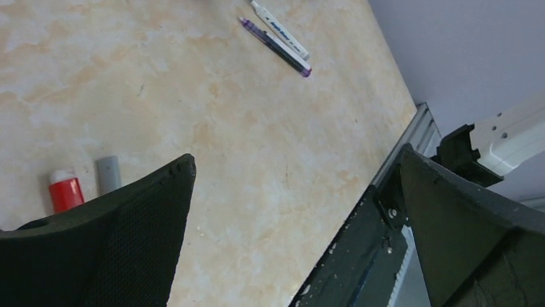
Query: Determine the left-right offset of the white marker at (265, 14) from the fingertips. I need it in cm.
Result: left by 4.3 centimeters
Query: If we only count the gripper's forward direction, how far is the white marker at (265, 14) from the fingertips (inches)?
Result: 11.1 inches
